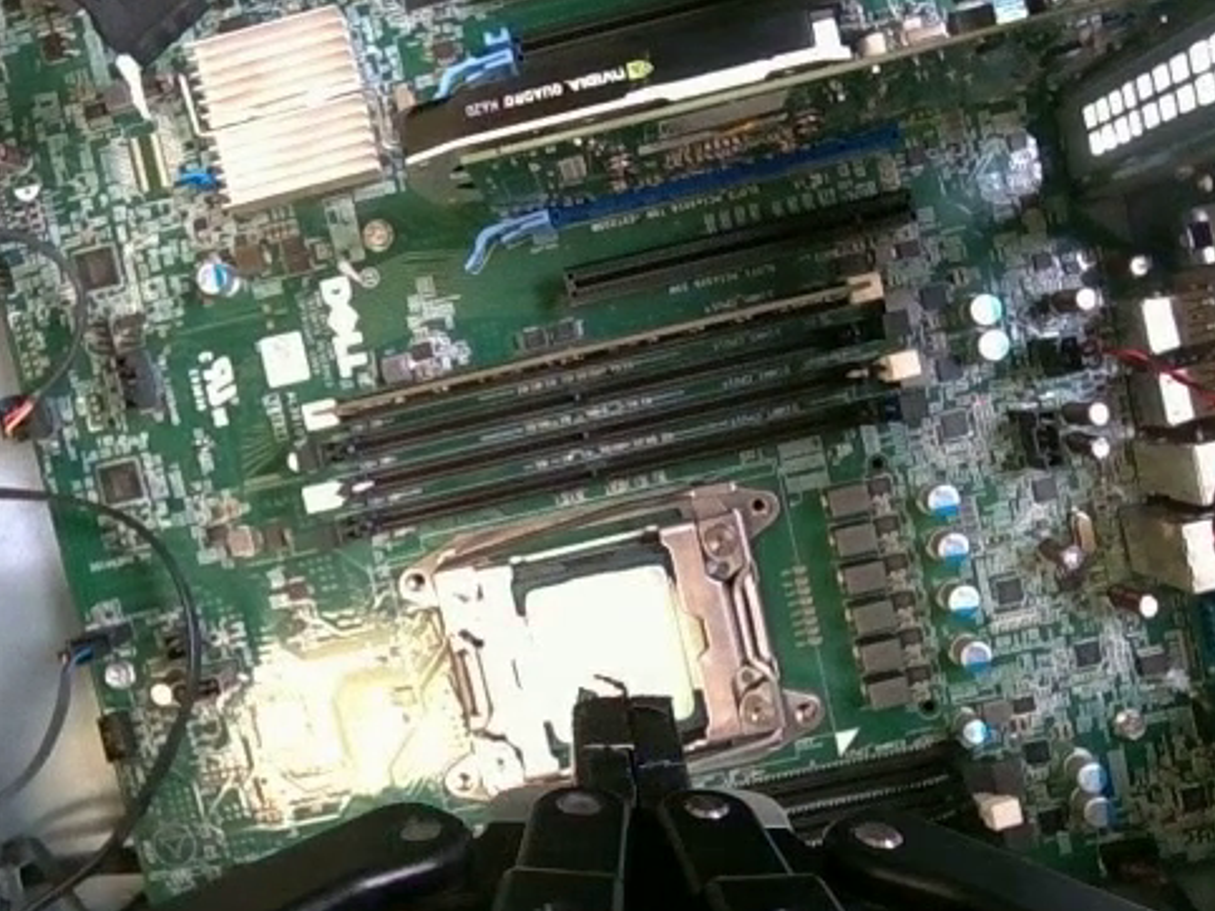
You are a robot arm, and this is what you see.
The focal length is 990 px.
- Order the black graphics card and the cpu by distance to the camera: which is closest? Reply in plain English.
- Closer: the black graphics card
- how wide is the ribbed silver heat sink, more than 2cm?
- yes
